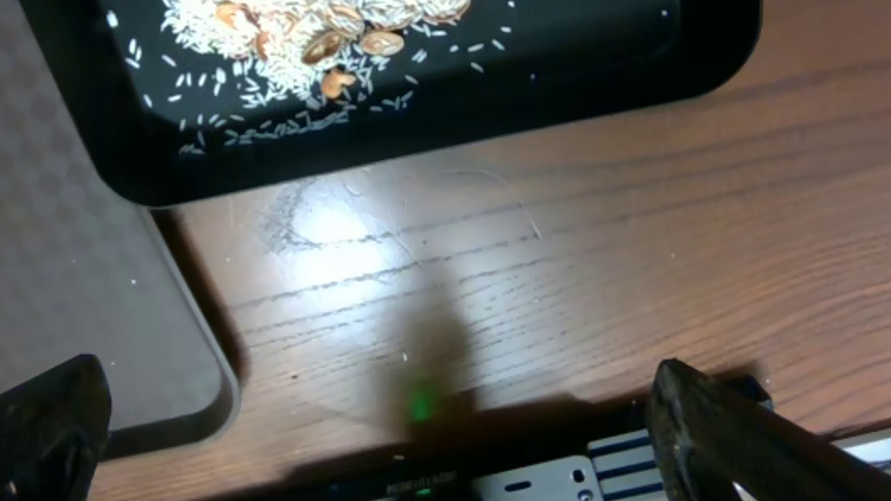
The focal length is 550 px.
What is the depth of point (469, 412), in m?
0.339
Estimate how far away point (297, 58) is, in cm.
24.8
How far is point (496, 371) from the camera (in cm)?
32.5
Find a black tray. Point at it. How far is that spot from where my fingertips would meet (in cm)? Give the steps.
Where the fingertips would meet: pixel (370, 405), depth ≈ 9.5 cm
Black tray: pixel (680, 39), depth ≈ 23.8 cm
Ahead = object depth − fingertip depth = 23.8 − 9.5 = 14.3 cm
Right of the fingertips ≈ 13.6 cm
Down from the fingertips ≈ -10.7 cm
Straight-line distance = √(ahead² + right² + down²) = √(14.3² + 13.6² + (-10.7)²) = 22.4 cm
